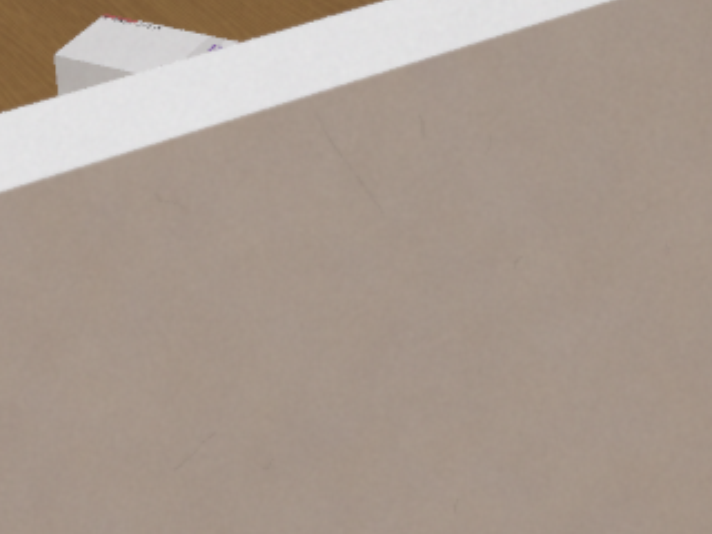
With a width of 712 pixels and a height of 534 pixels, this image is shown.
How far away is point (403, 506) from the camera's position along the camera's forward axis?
314 mm

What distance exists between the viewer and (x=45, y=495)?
10.32 inches

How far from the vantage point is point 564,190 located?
0.968 ft

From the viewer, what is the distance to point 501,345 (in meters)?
0.307

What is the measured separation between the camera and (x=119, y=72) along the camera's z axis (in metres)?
1.053

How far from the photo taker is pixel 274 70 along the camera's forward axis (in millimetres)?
259

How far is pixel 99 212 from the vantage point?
24.1cm

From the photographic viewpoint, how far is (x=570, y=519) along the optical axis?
0.346 meters
